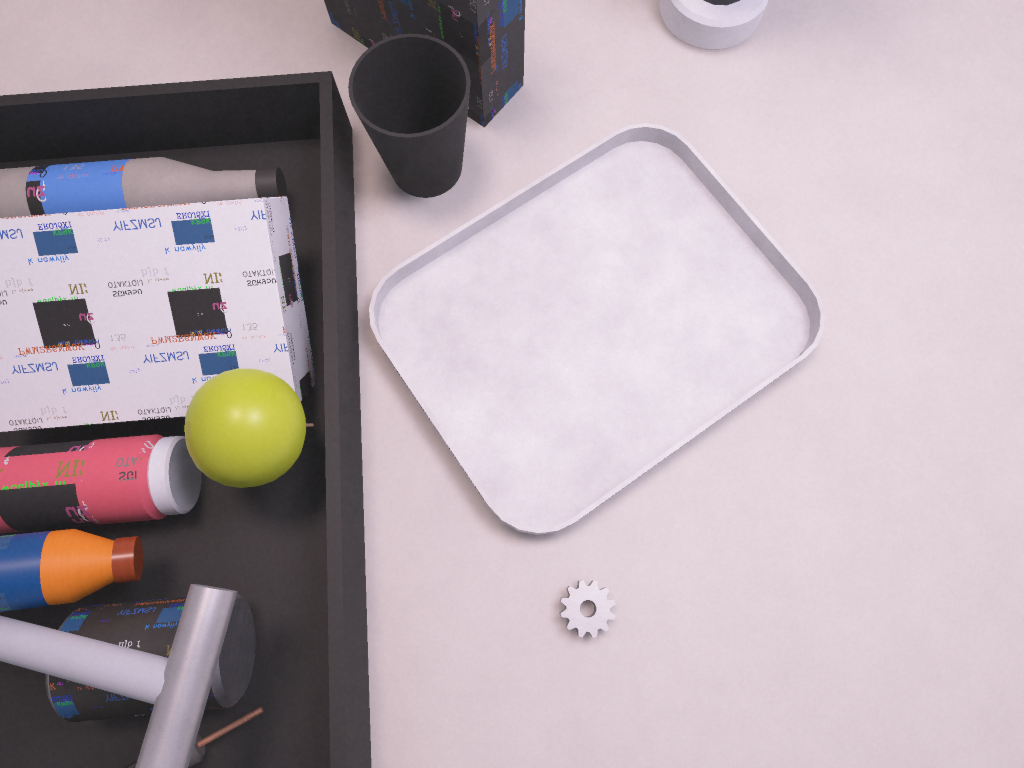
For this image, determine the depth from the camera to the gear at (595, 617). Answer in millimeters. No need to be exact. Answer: 507mm.
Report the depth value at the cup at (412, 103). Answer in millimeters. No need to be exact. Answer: 591mm.
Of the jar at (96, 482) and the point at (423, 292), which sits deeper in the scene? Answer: The point at (423, 292).
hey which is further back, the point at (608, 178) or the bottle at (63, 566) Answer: The point at (608, 178).
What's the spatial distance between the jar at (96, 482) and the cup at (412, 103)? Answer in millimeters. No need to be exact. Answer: 384mm.
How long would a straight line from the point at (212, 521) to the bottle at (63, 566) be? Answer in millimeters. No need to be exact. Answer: 108mm.
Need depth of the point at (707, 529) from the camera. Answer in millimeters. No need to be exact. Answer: 538mm.
